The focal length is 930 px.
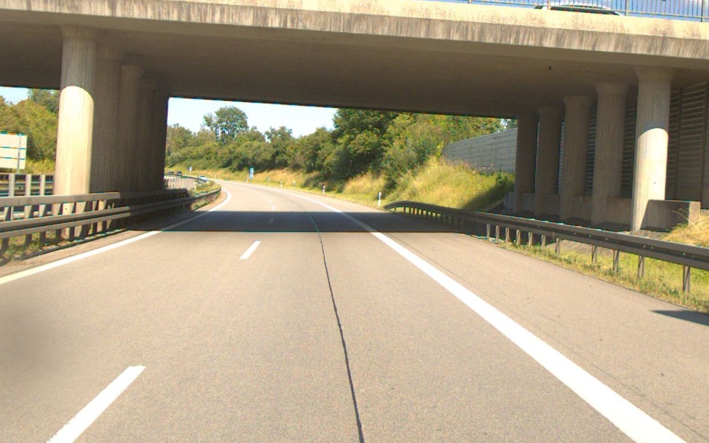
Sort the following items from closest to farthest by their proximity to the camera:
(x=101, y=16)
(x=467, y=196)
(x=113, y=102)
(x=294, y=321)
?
(x=294, y=321) < (x=101, y=16) < (x=113, y=102) < (x=467, y=196)

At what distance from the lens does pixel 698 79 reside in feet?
94.1

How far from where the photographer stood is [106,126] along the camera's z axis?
29206 mm

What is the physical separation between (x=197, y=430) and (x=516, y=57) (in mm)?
21843

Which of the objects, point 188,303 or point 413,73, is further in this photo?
point 413,73

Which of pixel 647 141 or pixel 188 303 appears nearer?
pixel 188 303

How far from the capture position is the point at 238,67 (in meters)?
31.4

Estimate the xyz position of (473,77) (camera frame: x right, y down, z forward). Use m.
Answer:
(3.95, -4.55, 30.67)

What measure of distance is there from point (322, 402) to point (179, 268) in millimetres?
10986

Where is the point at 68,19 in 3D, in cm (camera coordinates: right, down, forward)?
(-754, -509, 2442)

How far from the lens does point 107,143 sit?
29.2m

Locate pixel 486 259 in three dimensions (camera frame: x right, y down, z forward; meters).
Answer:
(2.76, 0.77, 19.57)

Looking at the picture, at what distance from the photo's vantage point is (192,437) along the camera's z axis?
5.84 metres

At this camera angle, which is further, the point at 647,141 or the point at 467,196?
the point at 467,196

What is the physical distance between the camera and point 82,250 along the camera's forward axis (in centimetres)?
2196

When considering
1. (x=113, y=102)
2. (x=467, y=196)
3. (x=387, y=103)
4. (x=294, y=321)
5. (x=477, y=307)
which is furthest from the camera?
(x=467, y=196)

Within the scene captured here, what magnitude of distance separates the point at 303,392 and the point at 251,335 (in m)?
2.84

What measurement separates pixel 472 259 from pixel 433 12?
284 inches

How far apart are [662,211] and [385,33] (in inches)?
360

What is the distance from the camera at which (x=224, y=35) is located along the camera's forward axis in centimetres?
2533

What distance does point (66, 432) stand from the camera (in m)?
5.86

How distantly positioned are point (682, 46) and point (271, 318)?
17476mm

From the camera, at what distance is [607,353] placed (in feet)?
28.7
